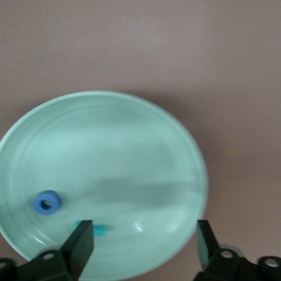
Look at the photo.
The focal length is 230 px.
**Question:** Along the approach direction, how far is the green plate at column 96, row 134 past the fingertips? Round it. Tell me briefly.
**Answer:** About 2 in.

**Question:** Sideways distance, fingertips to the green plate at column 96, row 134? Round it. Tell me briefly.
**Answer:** About 2 in left.

